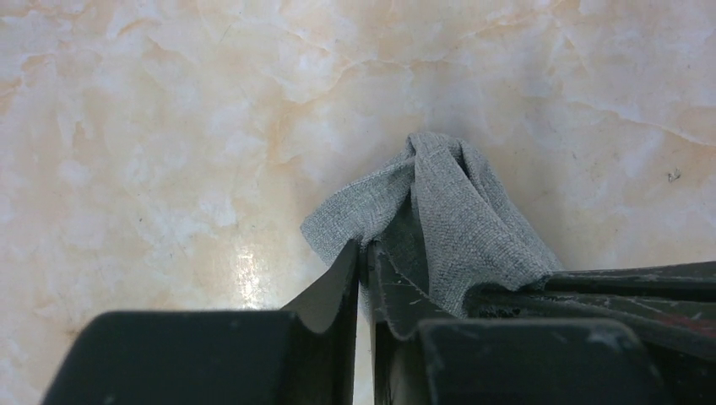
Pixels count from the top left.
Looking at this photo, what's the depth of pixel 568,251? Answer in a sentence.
The camera is 171 mm from pixel 568,251.
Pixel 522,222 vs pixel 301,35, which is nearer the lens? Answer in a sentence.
It's pixel 522,222.
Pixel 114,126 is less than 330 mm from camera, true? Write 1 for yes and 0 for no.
1
